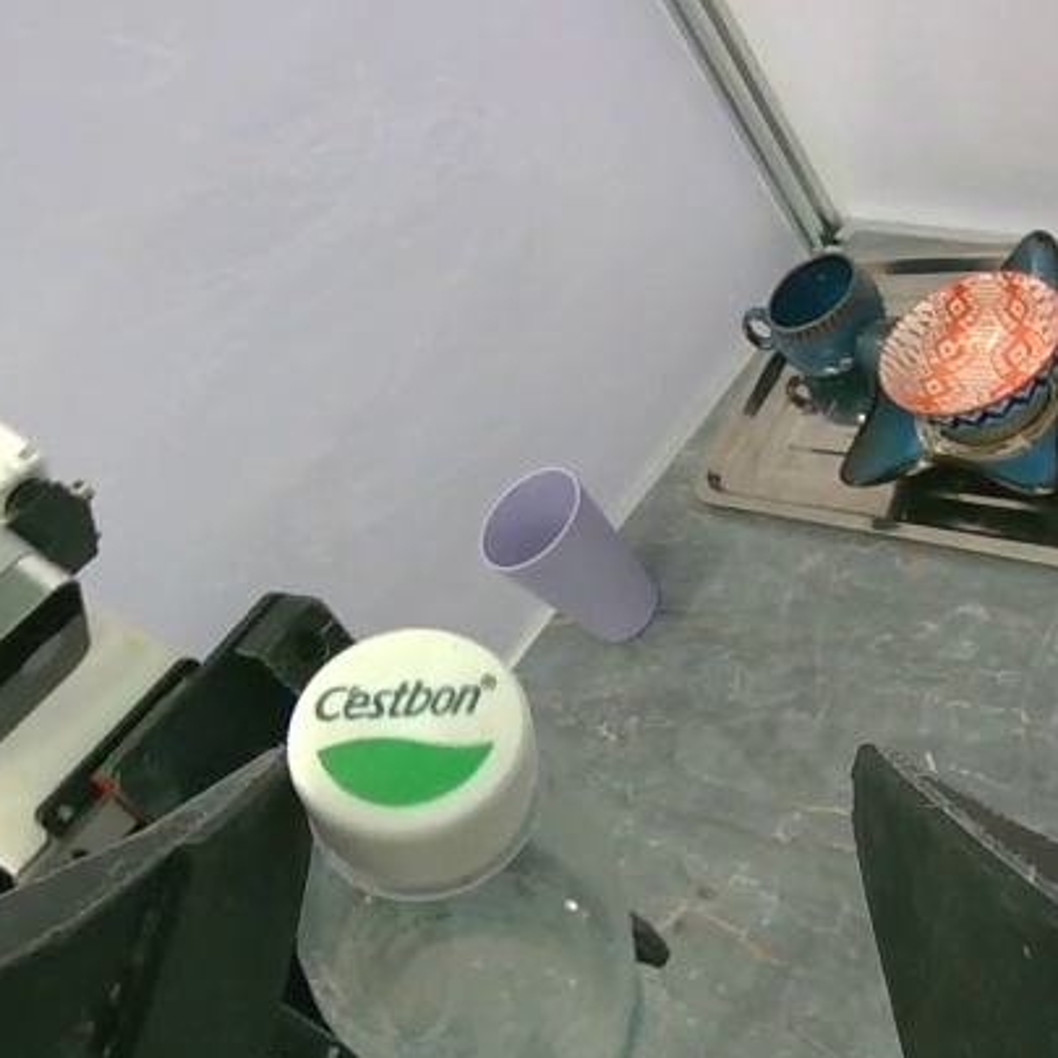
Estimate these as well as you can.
**Question:** Swinging the camera to the right, is the dark blue mug lost from view later or earlier than the middle of the current shot?
**Answer:** Later

**Question:** Is the dark blue mug closer to the image's left edge than to its right edge?
**Answer:** No

**Question:** Assuming the dark blue mug and the round green-and-white screw cap located at (414,756) were identical in real size, which would cover more pixels, the round green-and-white screw cap located at (414,756) or the dark blue mug?
**Answer:** The round green-and-white screw cap

